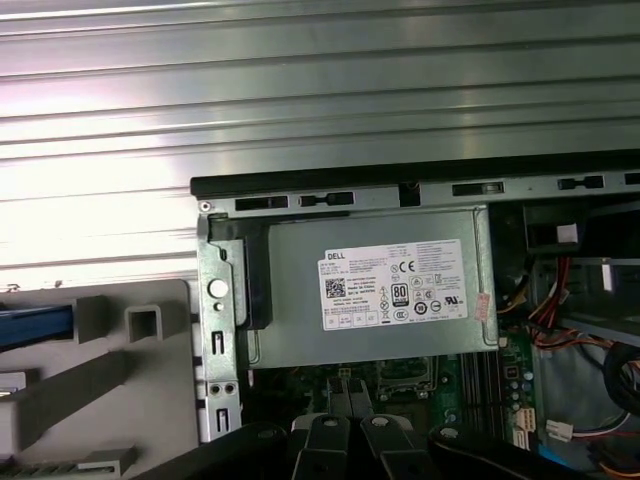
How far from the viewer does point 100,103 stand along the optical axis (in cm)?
37.5

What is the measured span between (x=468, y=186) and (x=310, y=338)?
114 millimetres

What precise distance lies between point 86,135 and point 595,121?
19.31 inches

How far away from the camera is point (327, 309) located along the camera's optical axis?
210mm

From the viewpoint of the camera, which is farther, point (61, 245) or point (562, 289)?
point (61, 245)

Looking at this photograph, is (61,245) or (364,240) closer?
(364,240)

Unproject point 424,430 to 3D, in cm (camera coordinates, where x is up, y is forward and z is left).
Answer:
(-16.2, 34.4, -9.2)

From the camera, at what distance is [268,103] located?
37.7 cm

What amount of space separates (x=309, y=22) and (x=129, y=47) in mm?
175

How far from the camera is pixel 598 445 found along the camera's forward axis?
1.171 feet

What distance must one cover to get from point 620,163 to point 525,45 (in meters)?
0.237

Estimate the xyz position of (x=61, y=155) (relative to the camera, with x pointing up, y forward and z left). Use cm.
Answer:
(8.6, 37.3, 24.6)

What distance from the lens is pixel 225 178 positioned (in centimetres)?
20.0

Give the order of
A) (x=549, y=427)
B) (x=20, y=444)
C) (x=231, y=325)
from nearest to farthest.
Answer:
(x=231, y=325) < (x=20, y=444) < (x=549, y=427)

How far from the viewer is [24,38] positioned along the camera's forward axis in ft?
1.236

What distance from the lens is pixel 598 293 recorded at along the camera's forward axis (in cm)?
35.6

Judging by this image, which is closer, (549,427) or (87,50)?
(549,427)

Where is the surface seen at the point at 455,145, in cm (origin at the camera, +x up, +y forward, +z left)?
(9.5, 37.7, -13.0)

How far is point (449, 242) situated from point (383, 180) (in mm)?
50

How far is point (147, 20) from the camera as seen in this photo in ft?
1.241

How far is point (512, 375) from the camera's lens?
0.341m

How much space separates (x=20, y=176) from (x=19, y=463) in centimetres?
26.4

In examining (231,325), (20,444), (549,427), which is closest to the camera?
(231,325)
